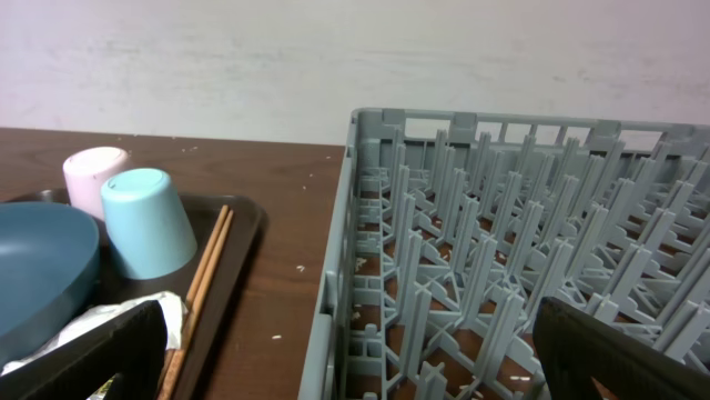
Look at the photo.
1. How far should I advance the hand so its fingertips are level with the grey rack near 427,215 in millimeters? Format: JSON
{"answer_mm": 315}
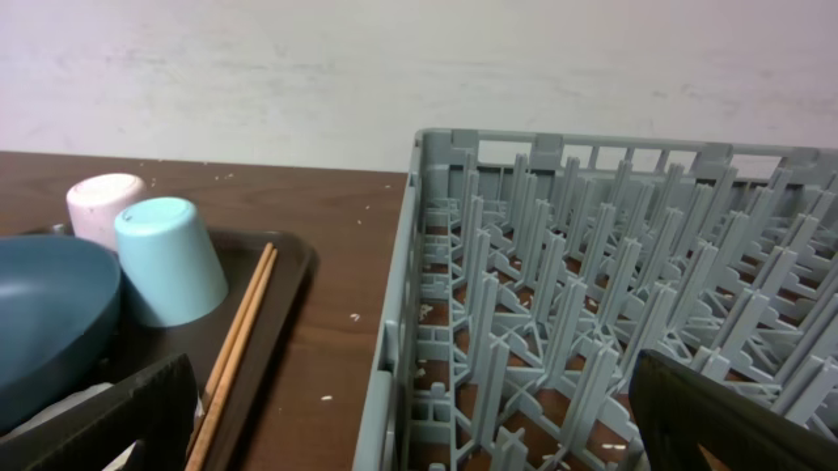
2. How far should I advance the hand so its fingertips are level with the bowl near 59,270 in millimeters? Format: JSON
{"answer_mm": 225}
